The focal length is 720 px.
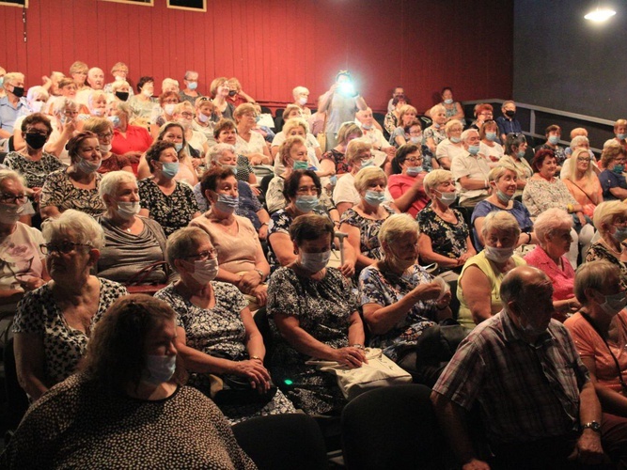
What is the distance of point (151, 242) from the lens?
13.0 ft

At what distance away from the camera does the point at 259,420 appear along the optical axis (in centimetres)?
235

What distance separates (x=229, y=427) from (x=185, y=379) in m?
0.59

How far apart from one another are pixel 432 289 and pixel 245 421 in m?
1.22

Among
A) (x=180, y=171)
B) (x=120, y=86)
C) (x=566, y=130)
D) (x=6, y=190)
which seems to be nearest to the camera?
(x=6, y=190)

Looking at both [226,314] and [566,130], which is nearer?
[226,314]

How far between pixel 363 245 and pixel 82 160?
1831mm

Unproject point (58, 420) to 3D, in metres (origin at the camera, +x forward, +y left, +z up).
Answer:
(1.90, 0.67, -0.49)

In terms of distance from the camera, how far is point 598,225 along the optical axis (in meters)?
4.67

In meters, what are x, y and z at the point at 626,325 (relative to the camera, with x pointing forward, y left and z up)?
(3.22, -1.40, -0.41)

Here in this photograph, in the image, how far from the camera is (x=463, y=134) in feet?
24.1

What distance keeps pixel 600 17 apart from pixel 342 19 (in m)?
4.22

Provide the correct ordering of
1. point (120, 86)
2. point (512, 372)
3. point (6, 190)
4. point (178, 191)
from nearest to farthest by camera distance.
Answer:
1. point (512, 372)
2. point (6, 190)
3. point (178, 191)
4. point (120, 86)

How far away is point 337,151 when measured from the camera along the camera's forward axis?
676 centimetres

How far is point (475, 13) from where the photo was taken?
13.6 metres

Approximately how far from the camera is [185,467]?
6.32ft

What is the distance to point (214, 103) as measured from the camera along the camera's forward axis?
9.11 metres

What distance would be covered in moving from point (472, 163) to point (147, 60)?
6.03 m

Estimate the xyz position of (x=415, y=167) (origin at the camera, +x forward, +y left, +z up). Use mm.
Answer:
(5972, -849, 557)

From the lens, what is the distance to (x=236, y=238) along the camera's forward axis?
4.14 meters

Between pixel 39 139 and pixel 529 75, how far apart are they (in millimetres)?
10562

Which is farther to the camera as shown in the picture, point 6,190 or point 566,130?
point 566,130

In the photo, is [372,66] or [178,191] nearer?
[178,191]
